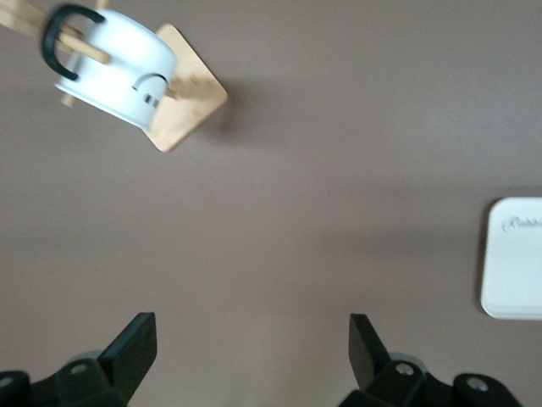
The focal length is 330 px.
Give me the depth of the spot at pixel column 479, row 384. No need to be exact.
It's roughly 9 centimetres from the lens.
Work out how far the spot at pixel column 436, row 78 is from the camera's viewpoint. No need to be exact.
Somewhere near 55 centimetres.
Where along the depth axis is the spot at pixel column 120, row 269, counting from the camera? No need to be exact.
About 65 centimetres from the camera.
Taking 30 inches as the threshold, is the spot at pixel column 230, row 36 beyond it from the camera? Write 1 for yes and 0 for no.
0
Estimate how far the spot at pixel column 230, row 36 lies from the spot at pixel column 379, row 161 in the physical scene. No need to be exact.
I'd say 34 centimetres.
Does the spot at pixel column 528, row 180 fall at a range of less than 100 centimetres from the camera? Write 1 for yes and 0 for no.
1
